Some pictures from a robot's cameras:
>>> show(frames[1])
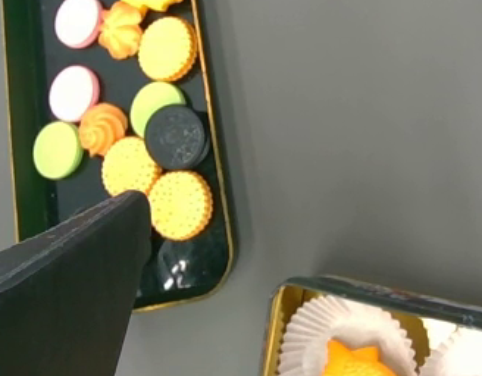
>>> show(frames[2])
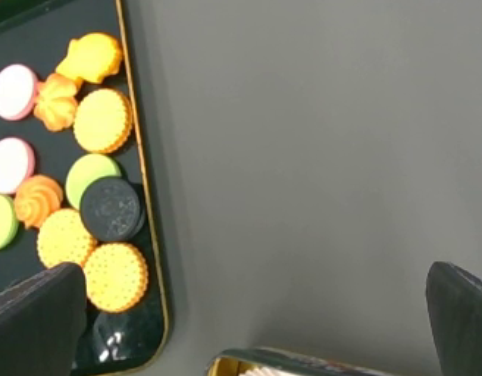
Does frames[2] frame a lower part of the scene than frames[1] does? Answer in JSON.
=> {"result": "no"}
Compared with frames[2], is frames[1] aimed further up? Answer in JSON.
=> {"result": "no"}
